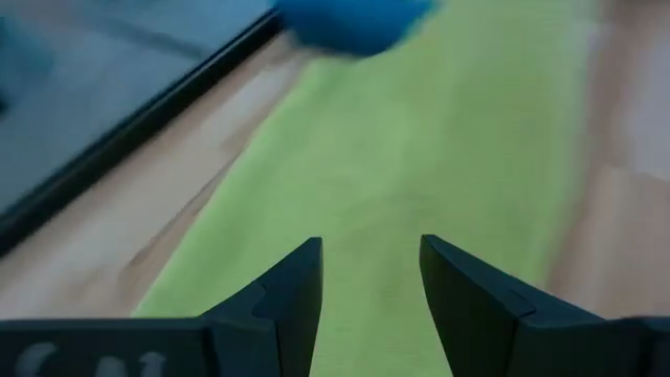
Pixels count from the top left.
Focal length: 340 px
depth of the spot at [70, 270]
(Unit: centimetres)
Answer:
24.4 centimetres
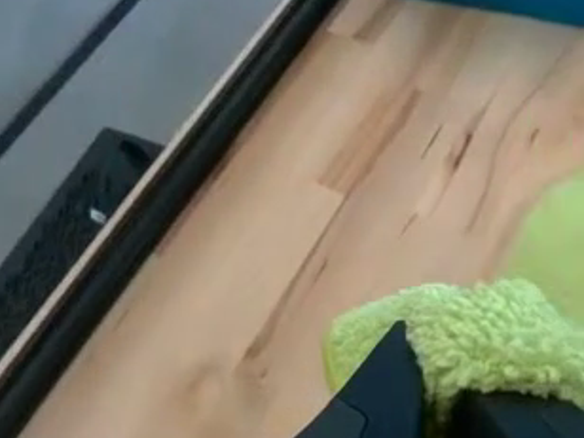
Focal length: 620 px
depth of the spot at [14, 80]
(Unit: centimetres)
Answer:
196.5 centimetres
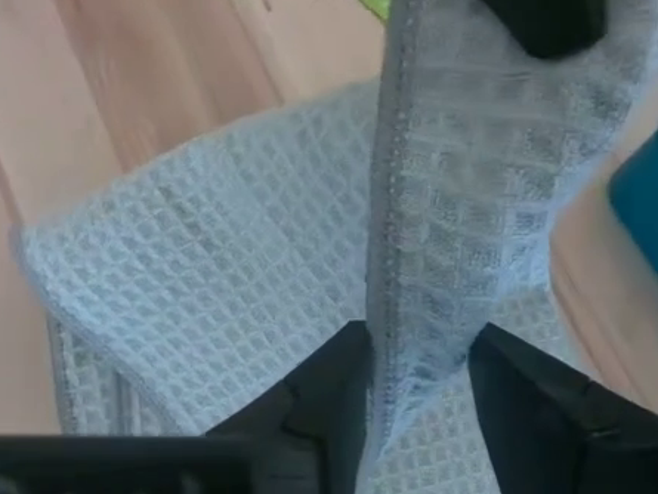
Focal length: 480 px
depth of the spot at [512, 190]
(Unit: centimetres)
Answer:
8.2 centimetres
